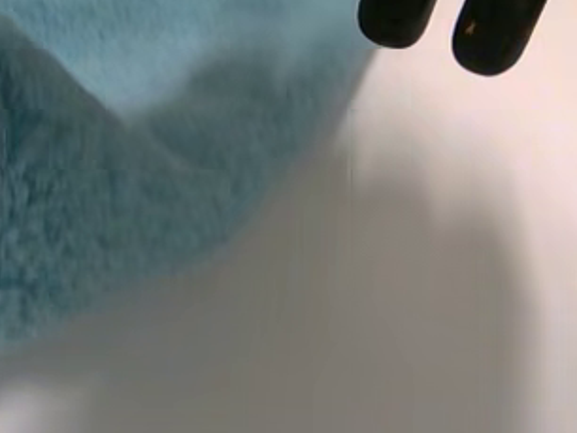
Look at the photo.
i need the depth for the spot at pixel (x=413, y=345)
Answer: 16.7 cm
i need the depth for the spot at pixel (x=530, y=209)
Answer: 21.2 cm
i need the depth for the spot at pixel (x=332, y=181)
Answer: 20.2 cm
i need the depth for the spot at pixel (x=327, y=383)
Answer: 15.6 cm
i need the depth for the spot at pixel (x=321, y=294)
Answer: 17.3 cm
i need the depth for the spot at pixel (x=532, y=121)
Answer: 25.1 cm
